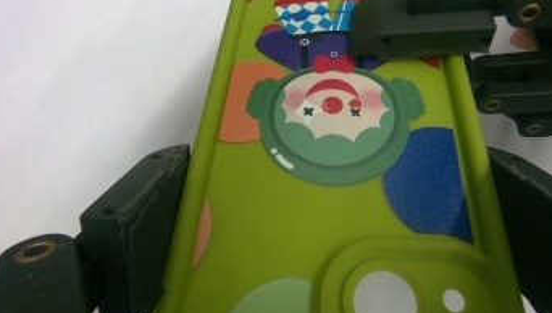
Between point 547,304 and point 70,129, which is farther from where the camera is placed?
point 70,129

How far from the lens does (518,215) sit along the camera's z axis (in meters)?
0.069

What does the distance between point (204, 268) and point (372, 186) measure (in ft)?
0.132

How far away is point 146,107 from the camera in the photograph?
198 mm

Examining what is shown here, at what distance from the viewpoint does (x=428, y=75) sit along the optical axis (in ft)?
0.294

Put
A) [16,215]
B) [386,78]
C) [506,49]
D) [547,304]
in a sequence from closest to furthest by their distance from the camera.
1. [547,304]
2. [386,78]
3. [16,215]
4. [506,49]

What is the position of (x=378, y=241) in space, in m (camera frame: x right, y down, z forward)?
(0.021, 0.017, 0.070)

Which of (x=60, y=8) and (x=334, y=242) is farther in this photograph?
(x=60, y=8)

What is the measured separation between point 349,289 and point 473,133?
4.6cm

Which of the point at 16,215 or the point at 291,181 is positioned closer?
the point at 291,181

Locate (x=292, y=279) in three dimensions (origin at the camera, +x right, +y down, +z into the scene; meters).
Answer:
(0.004, 0.025, 0.072)

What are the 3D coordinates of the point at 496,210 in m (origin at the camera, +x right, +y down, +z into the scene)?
(0.047, 0.011, 0.071)

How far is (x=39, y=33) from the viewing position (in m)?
0.214

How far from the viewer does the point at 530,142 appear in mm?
195

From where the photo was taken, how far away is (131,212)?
63 millimetres

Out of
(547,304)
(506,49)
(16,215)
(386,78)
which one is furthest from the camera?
(506,49)

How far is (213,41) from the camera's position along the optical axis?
215 mm

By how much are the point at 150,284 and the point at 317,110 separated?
53 millimetres

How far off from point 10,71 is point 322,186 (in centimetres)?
21.1

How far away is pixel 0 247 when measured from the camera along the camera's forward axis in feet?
0.559

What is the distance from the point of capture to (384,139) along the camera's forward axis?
8.2cm

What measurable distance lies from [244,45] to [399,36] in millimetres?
43

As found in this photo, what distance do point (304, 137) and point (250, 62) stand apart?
0.094 ft
